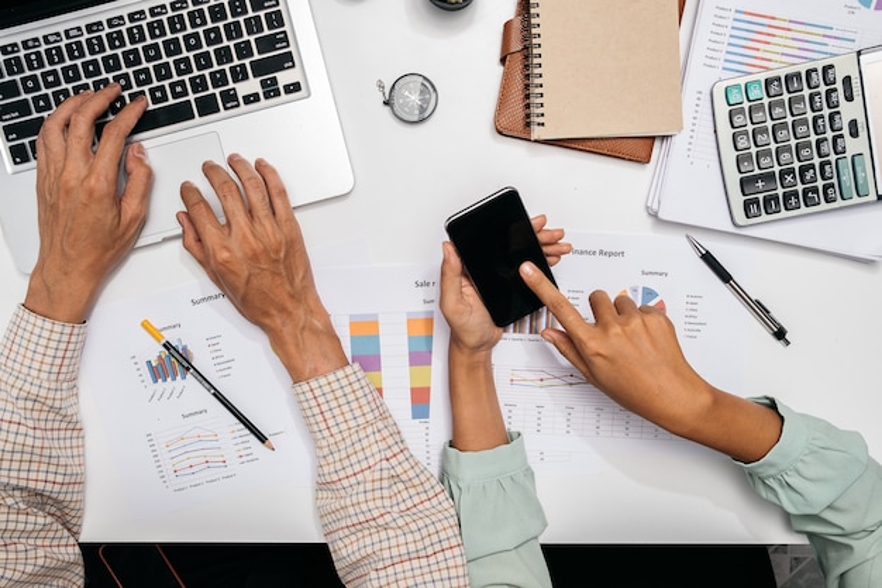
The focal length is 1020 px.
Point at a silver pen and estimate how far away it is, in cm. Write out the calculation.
Pixel: (741, 294)
Endpoints: (686, 236), (789, 343)
Size in pixels = √((789 − 686)² + (343 − 236)²) = 149 px
Actual size ≈ 14.2 cm
Distance = focal length × actual size ÷ size in pixels = 1020 × 14.2 ÷ 149 = 97.2 cm
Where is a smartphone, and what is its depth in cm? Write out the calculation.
Pixel: (499, 253)
Endpoints: (485, 198), (516, 319)
Size in pixels = √((516 − 485)² + (319 − 198)²) = 125 px
Actual size ≈ 11.6 cm
Distance = focal length × actual size ÷ size in pixels = 1020 × 11.6 ÷ 125 = 94.7 cm
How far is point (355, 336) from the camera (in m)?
0.987
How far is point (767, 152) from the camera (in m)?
0.942
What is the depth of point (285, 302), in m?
0.956
